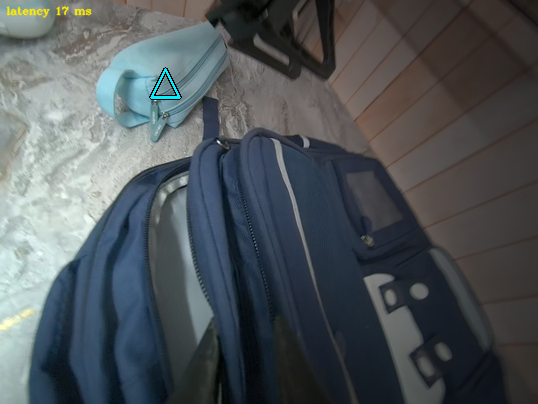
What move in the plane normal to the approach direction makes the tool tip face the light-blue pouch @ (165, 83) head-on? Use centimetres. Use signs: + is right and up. -10.0, 7.9
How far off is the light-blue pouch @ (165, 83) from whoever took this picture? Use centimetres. 28.2
